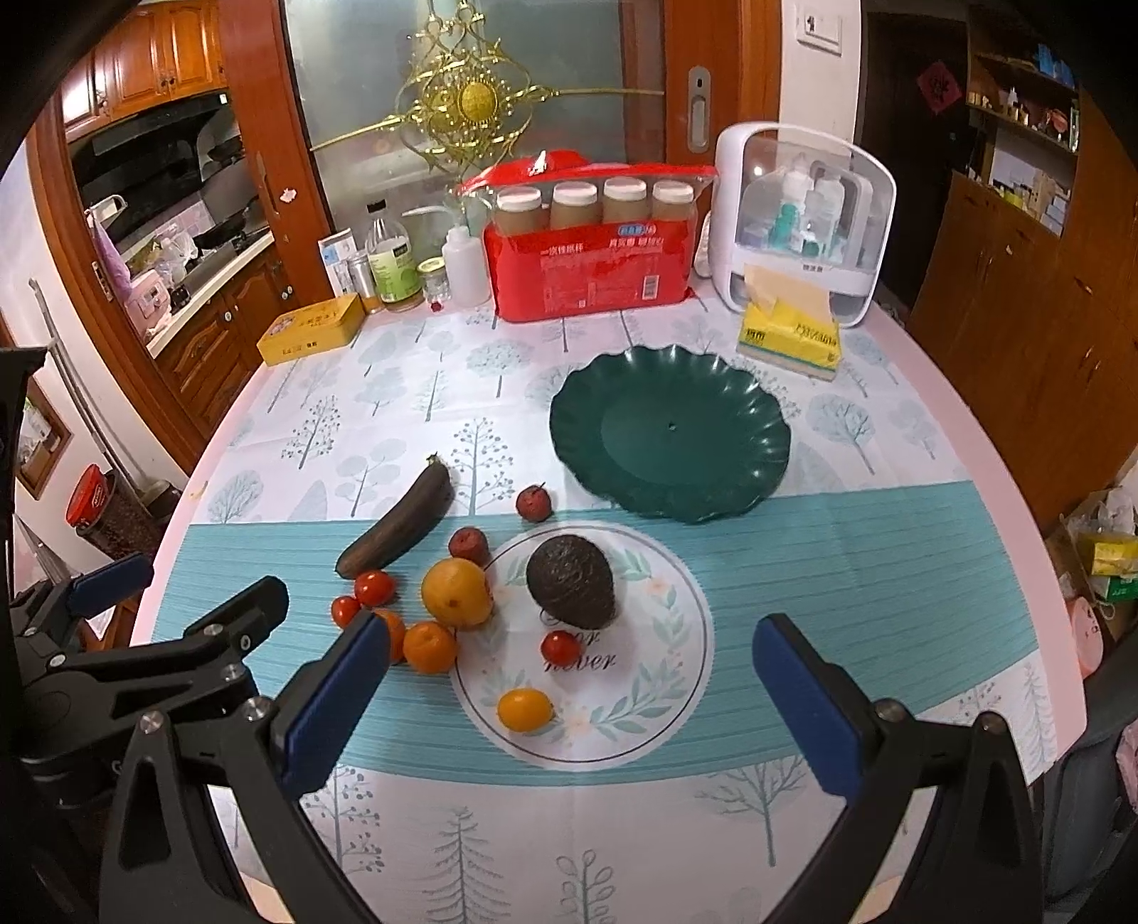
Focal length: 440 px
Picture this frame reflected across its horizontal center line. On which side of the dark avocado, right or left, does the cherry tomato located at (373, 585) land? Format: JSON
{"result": "left"}
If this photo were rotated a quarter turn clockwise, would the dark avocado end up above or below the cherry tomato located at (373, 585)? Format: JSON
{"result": "below"}
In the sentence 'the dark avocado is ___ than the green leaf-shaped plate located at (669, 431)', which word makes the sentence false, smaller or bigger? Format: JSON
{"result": "bigger"}
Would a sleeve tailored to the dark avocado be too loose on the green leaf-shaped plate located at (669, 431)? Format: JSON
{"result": "no"}
